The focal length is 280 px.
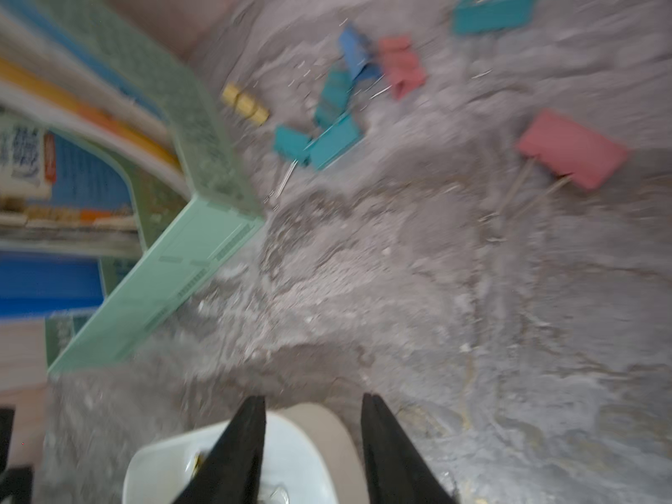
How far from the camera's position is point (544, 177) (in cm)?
20.1

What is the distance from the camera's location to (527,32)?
0.712 ft

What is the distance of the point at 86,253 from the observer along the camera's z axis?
276 mm

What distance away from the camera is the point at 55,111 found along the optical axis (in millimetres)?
168

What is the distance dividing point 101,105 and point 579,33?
351 mm

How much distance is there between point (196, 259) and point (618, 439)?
1.137 feet

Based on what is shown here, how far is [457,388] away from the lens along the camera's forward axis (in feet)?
0.680

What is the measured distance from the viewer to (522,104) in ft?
0.697

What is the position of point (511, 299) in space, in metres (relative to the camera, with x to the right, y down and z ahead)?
(0.117, 0.030, 0.200)

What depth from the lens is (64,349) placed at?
0.346m

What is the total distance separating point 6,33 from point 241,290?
0.246 m

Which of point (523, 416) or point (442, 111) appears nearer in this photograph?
point (523, 416)

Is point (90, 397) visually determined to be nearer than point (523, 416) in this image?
No

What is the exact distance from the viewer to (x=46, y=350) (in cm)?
33.2

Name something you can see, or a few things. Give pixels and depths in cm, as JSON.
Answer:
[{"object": "pink binder clip", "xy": [572, 148], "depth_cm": 18.7}]

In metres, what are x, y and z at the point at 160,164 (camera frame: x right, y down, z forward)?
(-0.156, -0.072, 0.238)

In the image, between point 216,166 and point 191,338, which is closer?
point 216,166

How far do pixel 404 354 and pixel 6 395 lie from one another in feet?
2.581
